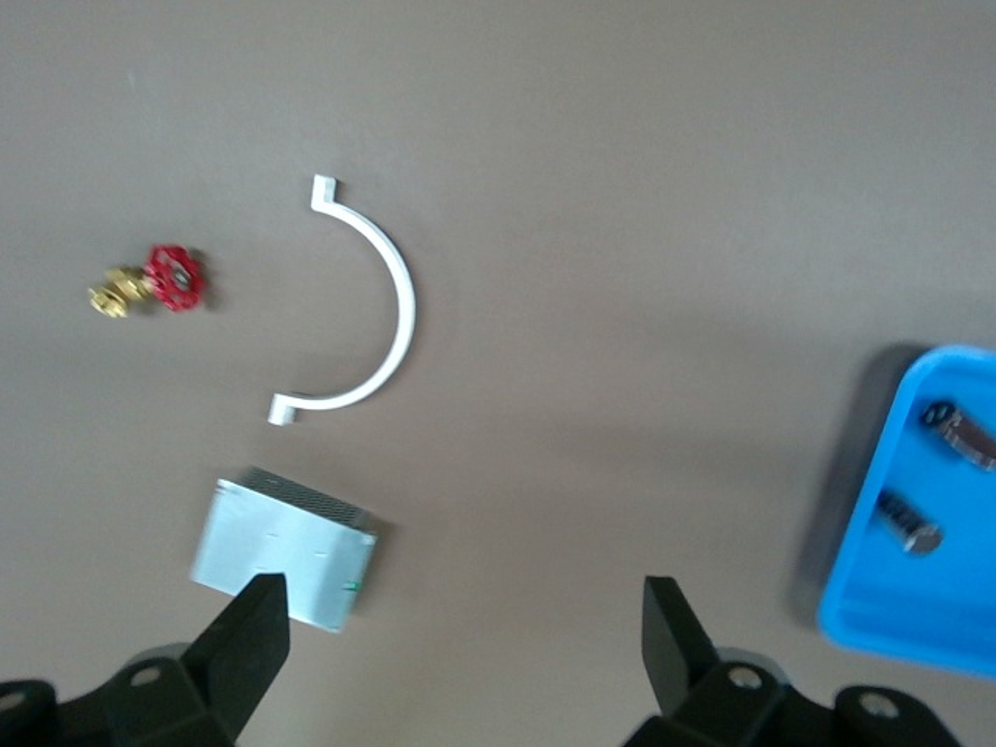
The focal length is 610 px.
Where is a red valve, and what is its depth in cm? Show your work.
Pixel: (175, 276)
Edges: (162, 245), (188, 308)
Size in the image = √((188 − 162)² + (308 − 245)²) = 68 px
True size ≈ 4.9 cm
Distance from the camera = focal length × true size ÷ size in the image = 610 × 4.9 ÷ 68 = 44.0 cm
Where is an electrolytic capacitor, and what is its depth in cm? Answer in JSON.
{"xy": [922, 536], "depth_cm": 45.7}
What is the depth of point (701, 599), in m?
0.533
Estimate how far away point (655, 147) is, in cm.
45.3
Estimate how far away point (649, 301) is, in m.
0.478
